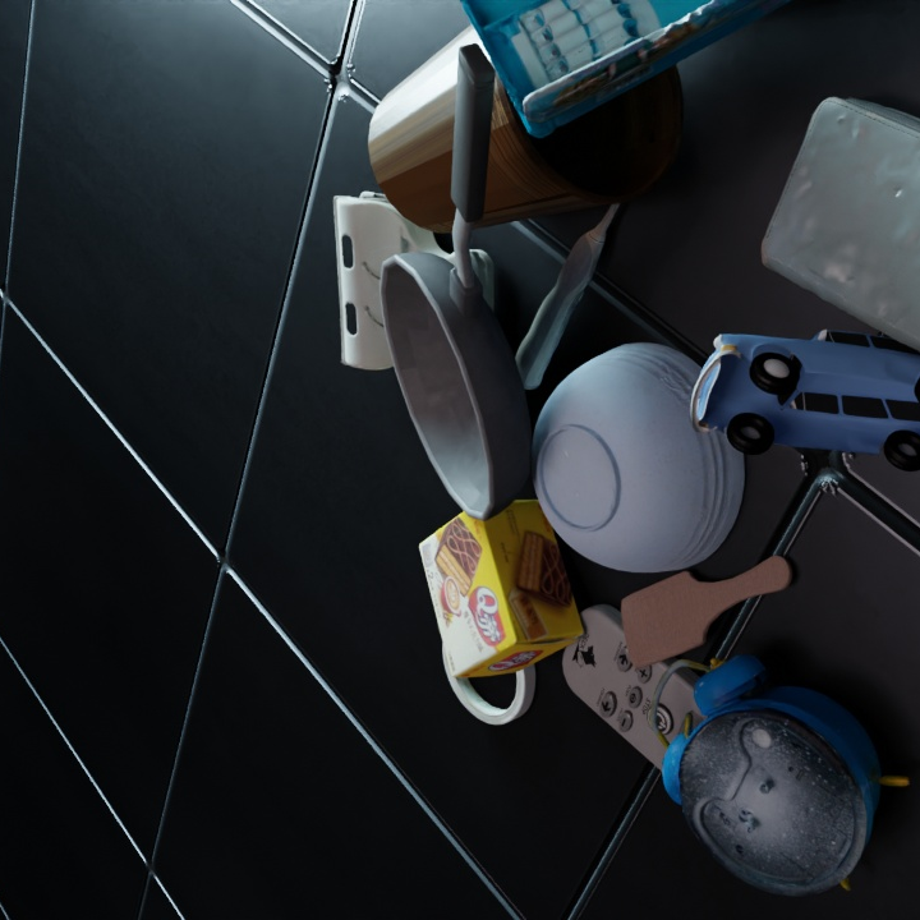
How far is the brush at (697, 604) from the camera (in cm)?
74.4
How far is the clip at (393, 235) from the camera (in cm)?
84.7
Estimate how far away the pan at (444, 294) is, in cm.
68.2
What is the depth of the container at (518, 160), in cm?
71.0
